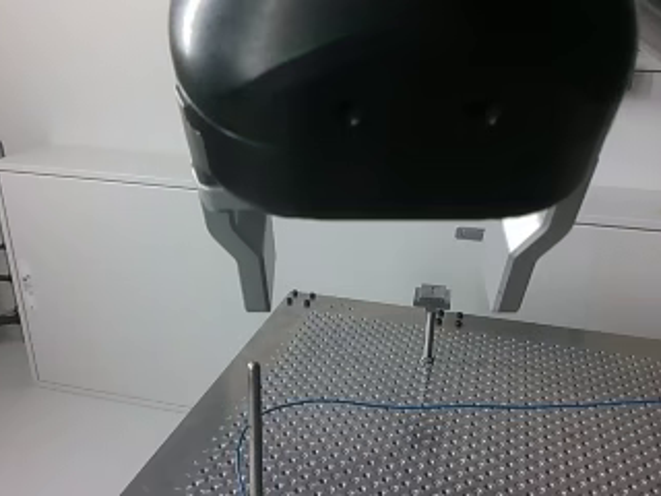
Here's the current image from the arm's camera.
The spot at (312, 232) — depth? 58.6 inches.
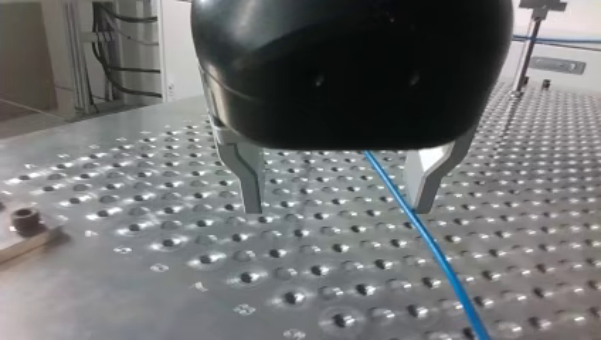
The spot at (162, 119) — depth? 12.9 inches.
